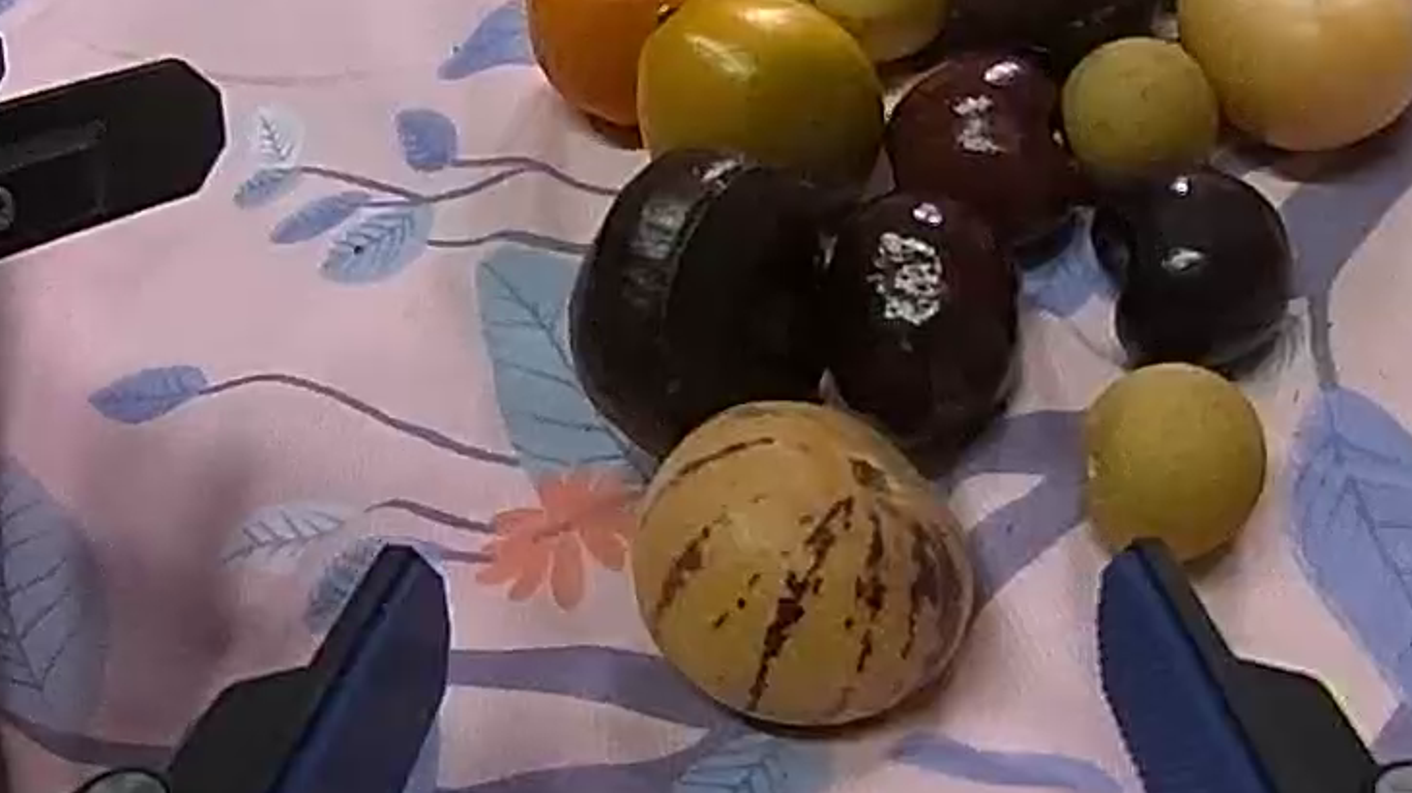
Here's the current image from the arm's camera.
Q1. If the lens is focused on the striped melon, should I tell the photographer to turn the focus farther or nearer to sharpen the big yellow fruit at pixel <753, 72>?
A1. farther

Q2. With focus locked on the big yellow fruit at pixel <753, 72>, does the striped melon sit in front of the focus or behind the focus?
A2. in front of the focus

